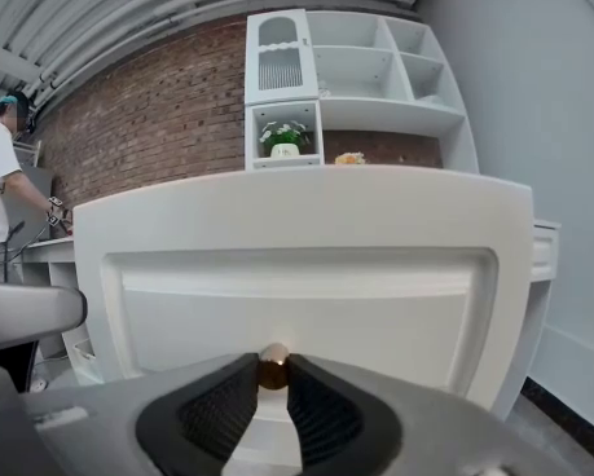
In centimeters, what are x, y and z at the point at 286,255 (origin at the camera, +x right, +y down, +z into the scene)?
(-0.6, 1.0, 10.8)

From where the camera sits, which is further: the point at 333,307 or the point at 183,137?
the point at 183,137

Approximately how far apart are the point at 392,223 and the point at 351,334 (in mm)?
68

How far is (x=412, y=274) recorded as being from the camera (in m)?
0.108

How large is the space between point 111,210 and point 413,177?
0.653ft

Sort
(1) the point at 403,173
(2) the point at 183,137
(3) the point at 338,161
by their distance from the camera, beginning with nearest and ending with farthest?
(1) the point at 403,173 → (3) the point at 338,161 → (2) the point at 183,137

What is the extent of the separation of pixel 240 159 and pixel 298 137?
16.19 inches

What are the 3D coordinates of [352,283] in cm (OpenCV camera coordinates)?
(3.2, 2.6, 10.9)

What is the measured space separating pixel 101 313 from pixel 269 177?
0.559 feet

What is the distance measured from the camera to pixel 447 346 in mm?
104

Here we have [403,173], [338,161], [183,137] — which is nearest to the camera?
[403,173]

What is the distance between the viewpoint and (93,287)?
0.106 metres

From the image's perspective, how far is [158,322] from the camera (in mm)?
110

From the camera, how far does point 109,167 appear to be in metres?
1.029

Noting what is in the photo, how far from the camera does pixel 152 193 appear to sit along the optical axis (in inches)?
4.17

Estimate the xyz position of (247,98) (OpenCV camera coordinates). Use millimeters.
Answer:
(-185, -572, 701)

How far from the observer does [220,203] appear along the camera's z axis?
0.345ft

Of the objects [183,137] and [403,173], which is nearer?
[403,173]

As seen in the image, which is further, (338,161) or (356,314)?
(338,161)

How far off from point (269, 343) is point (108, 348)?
14.3 cm

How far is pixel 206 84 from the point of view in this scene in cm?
102.7

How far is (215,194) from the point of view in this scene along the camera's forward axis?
0.346 ft

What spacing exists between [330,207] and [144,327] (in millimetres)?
154
